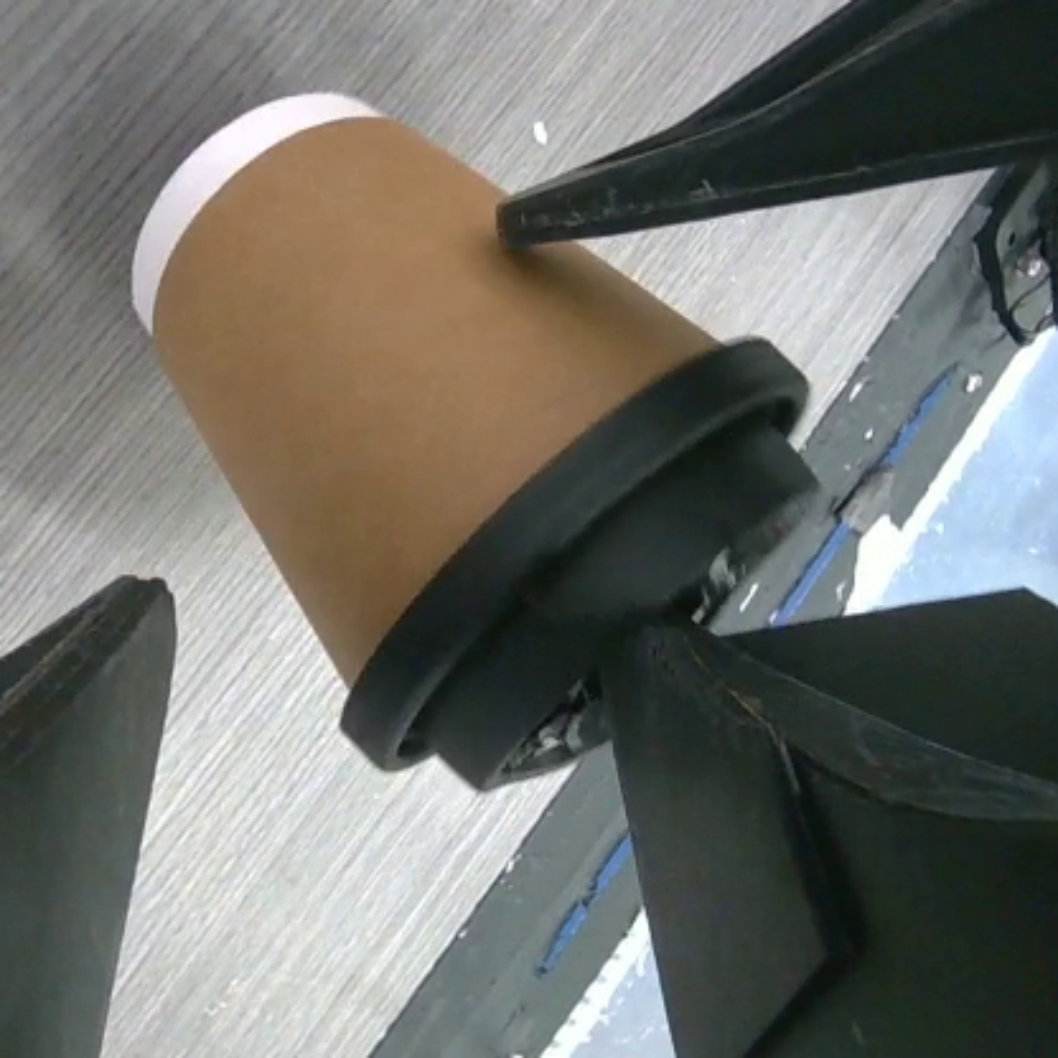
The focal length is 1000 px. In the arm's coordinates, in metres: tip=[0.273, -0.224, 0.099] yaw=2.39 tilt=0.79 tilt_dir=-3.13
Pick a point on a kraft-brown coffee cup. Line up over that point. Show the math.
Kraft-brown coffee cup: pixel (380, 370)
Where the gripper would land: (384, 600)
Offset right in the image ≈ 0.000 m
Offset up in the image ≈ 0.035 m
Image right, in the arm's axes = (cos(yaw), sin(yaw)) = (cos(2.39), sin(2.39)) = (-0.731, 0.683)
Image up, in the arm's axes = (-sin(yaw), cos(yaw)) = (-0.683, -0.731)
Move = offset right × image right + offset up × image up = 0.000 × (-0.731, 0.683) + 0.035 × (-0.683, -0.731) = (-0.024, -0.026) m
Goal = tip + move = (0.273, -0.224) + (-0.024, -0.026) = (0.249, -0.250) m
Length of the move = √((-0.024)² + (-0.026)²) = 0.035 m
Lined up before the move (within 0.02 m)? 0.035 ≥ 0.02, so no
